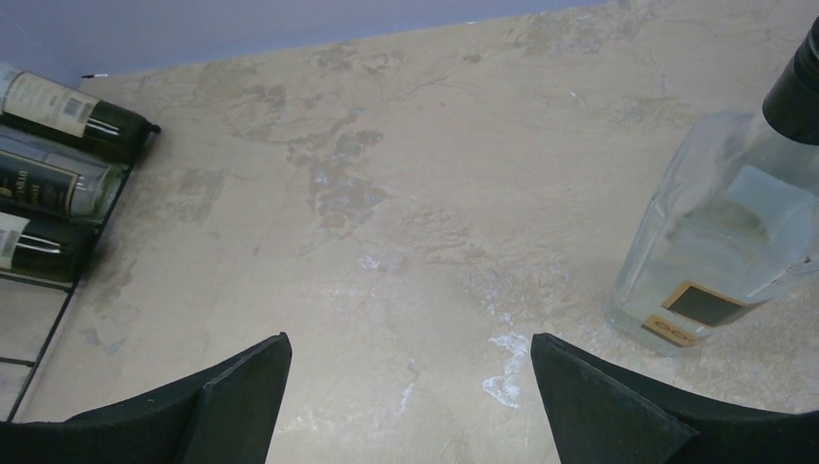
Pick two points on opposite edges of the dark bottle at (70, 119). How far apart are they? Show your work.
Actual span ≈ 7.0 cm
Opposite edges: (62, 143), (81, 92)
Apparent span = √((81 − 62)² + (143 − 92)²) = 54 px
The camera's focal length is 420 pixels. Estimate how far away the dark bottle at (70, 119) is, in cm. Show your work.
Distance from the camera = focal length × actual span / apparent span = 420 × 7.0 / 54 = 54.4 cm
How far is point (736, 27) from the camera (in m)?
0.441
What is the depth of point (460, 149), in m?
0.462
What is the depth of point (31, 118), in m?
0.502
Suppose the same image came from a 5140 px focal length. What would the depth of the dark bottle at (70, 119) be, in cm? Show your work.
Distance from the camera = focal length × actual span / apparent span = 5140 × 7.0 / 54 = 666.3 cm
